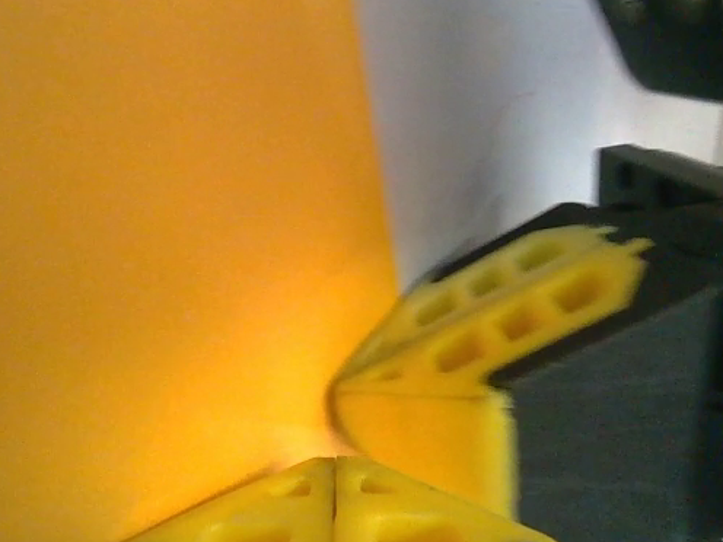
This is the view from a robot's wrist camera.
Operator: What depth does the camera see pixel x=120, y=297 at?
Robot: about 7.6 cm
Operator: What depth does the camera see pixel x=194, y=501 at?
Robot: about 9.3 cm
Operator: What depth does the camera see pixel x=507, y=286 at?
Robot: about 11.8 cm
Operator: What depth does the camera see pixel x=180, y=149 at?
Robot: about 8.0 cm
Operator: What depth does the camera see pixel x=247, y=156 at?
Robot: about 9.0 cm
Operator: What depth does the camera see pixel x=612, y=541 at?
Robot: about 10.6 cm
